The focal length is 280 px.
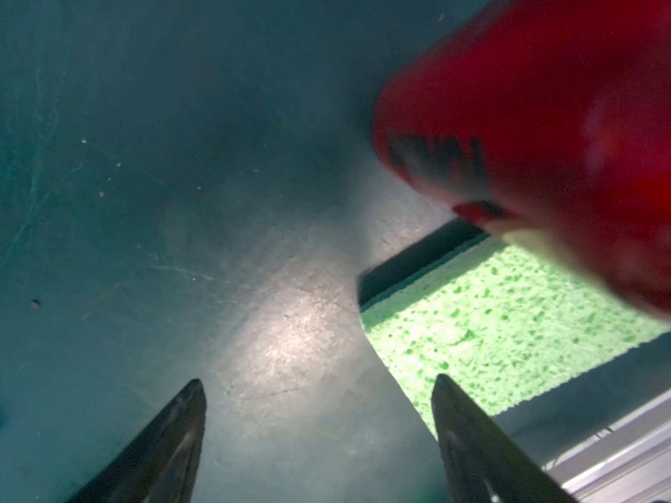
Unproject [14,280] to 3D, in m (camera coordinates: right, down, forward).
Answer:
(-0.158, 0.014, 0.127)

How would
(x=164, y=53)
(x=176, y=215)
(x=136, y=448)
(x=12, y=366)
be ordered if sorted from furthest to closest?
(x=12, y=366) → (x=176, y=215) → (x=164, y=53) → (x=136, y=448)

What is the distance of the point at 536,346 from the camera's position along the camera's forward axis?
0.443 ft

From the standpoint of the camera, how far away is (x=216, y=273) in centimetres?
13.3

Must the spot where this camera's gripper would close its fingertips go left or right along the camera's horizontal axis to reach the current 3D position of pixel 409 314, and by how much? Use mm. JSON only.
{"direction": "right", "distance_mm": 40}

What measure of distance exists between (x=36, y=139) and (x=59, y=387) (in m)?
0.126

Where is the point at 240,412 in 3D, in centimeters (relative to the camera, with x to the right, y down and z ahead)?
(-5.5, 8.6, 16.5)

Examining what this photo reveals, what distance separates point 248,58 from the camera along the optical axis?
10.3 cm

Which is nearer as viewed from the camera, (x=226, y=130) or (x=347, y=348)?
(x=226, y=130)

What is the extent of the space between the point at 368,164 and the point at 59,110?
13.0 cm

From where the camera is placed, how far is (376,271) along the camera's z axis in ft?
0.458

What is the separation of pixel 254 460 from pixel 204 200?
0.153m

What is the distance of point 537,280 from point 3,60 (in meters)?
0.229

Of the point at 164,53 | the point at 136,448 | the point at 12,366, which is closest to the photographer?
the point at 136,448

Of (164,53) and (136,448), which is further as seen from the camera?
(164,53)

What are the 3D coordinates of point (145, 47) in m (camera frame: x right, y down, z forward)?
(-0.074, -0.074, 0.099)

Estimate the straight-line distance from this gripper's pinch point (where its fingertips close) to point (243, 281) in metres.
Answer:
0.061

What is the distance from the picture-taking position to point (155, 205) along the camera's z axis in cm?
12.0

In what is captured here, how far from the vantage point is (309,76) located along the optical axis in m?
0.107

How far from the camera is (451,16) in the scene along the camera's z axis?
0.343 feet

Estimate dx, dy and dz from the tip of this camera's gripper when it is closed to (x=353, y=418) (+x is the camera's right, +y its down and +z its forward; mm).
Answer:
(19, 46, 74)

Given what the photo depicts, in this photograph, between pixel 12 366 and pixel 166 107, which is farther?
pixel 12 366

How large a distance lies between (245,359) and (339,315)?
5.6 centimetres

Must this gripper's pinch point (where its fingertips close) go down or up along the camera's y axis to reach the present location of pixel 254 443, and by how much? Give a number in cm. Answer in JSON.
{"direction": "down", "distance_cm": 6.3}

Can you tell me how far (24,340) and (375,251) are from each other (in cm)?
18.8

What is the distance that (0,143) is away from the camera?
4.16 inches

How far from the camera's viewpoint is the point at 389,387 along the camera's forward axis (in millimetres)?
165
